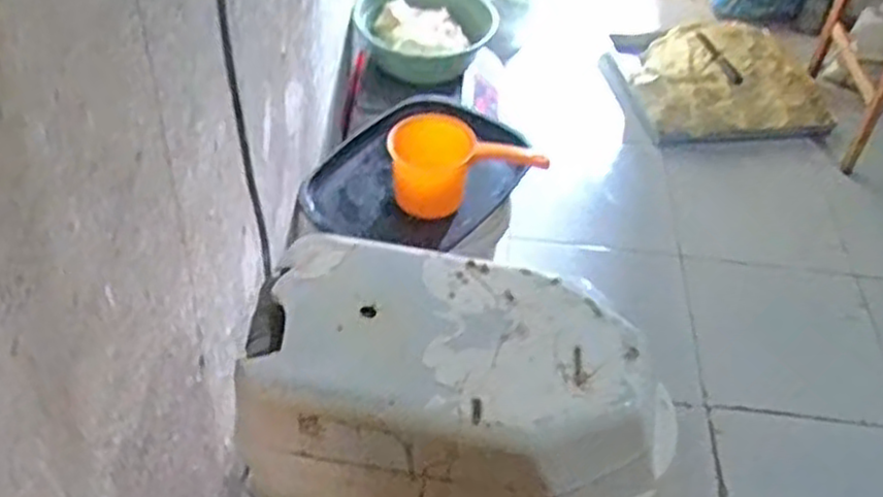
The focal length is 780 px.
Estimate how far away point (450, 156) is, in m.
1.189
